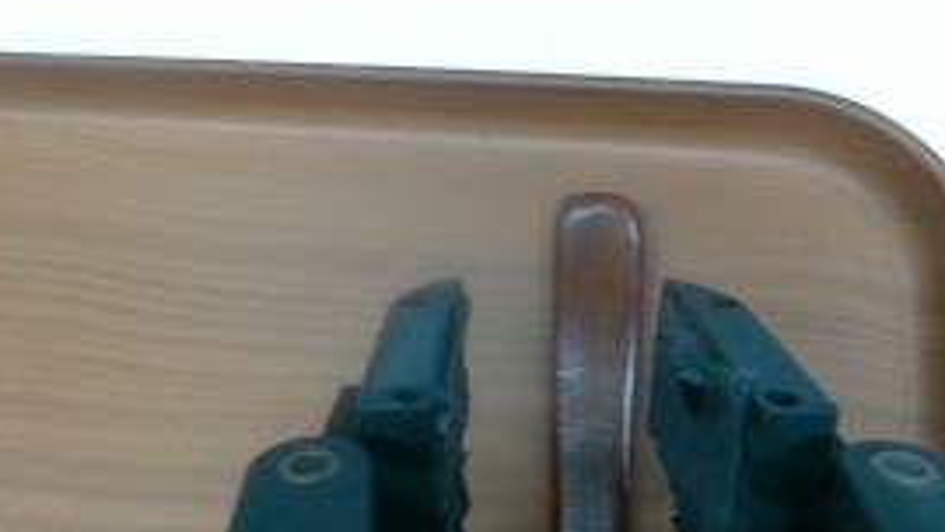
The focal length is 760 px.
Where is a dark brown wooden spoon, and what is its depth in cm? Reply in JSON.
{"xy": [593, 470], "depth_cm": 12.5}
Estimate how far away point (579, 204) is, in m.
0.142
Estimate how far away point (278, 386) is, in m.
0.140
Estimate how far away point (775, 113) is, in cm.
14.0
